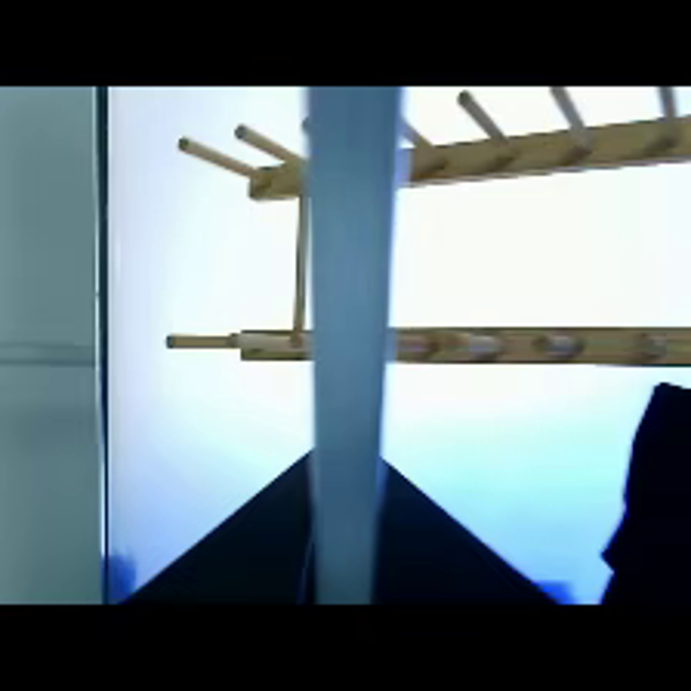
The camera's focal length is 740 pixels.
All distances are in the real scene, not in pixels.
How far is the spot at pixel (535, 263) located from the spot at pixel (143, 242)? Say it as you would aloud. eleven inches
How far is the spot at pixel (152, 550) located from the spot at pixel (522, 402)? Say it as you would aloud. eleven inches
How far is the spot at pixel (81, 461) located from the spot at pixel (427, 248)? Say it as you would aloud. twelve inches
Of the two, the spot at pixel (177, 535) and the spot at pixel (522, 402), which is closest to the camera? the spot at pixel (522, 402)
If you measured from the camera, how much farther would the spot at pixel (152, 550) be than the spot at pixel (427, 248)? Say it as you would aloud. four inches
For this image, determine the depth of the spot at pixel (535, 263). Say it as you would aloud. sixteen inches
